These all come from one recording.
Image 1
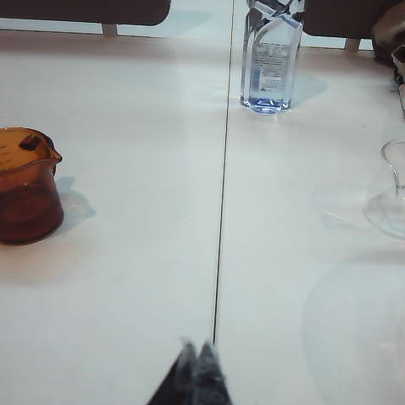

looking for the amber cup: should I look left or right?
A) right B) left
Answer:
B)
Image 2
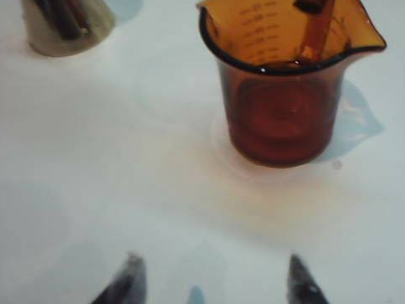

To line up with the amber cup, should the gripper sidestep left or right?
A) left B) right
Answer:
B)
